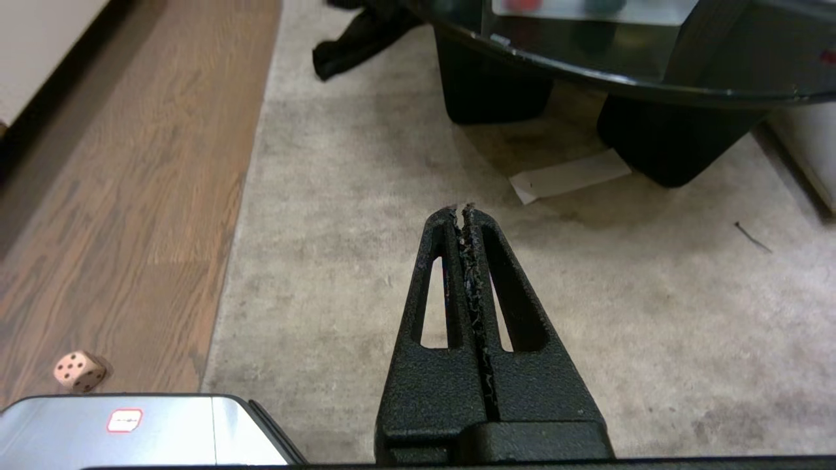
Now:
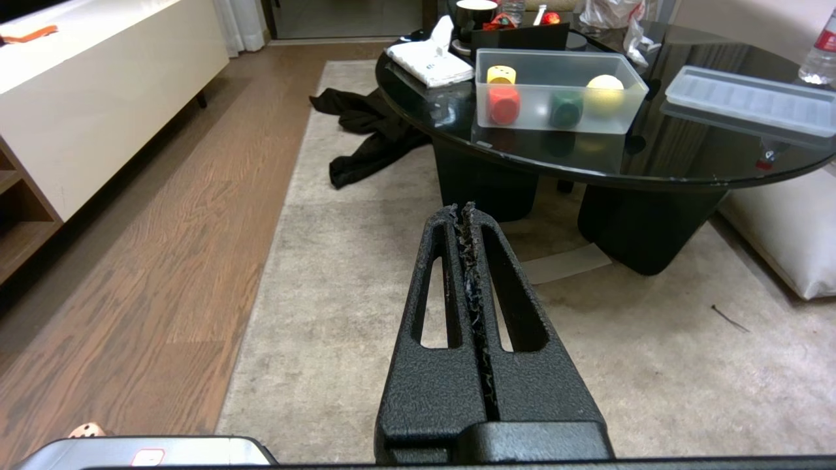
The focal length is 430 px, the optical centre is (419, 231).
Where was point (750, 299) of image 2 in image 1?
[778, 215]
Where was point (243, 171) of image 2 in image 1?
[213, 58]
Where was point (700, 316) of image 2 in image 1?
[721, 235]
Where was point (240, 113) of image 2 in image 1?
out of view
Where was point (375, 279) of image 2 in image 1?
[370, 189]
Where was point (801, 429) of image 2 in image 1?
[809, 355]
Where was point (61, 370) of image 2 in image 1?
[40, 293]
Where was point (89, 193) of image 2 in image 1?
[31, 89]
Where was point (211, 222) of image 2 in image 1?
[183, 122]
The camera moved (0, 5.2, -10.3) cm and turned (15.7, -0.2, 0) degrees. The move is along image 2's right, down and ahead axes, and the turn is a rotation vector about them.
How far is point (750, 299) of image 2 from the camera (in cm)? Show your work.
Same point in image 1: (778, 215)
Lens distortion: small
Corrected for the turn = (778, 215) rotated by (-15.7, 0.2, 0) degrees = (791, 335)
Shift in x = 791 − 750 = 41 px
Pixels from centre = 791 − 419 = 372 px
Depth = (focal length × move right − pixels from centre × move ahead) ÷ shift = (430 × 0 − 372 × (-10.3)) ÷ 41 = (0 − (-3831.6)) ÷ 41 = 3831.6 ÷ 41 = 93.5 cm
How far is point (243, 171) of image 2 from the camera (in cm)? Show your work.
Same point in image 1: (213, 58)
Lens distortion: small
Corrected for the turn = (213, 58) rotated by (-15.7, 0.2, 0) degrees = (229, 184)
Shift in x = 229 − 243 = -14 px
Pixels from centre = 229 − 419 = -190 px
Depth = (focal length × move right − pixels from centre × move ahead) ÷ shift = (430 × 0 − (-190) × (-10.3)) ÷ (-14) = (0 − 1957) ÷ (-14) = -1957 ÷ (-14) = 139.8 cm
